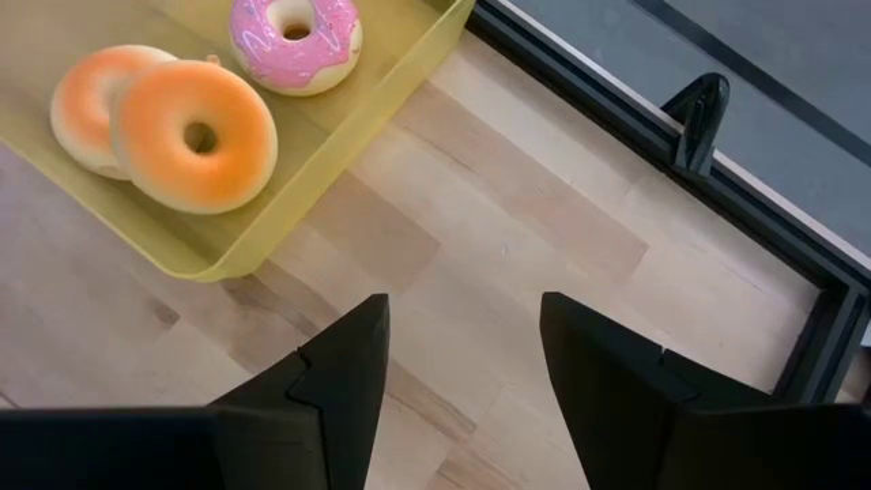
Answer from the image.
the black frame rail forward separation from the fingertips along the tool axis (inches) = 8.3
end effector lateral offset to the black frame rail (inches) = right: 6.1
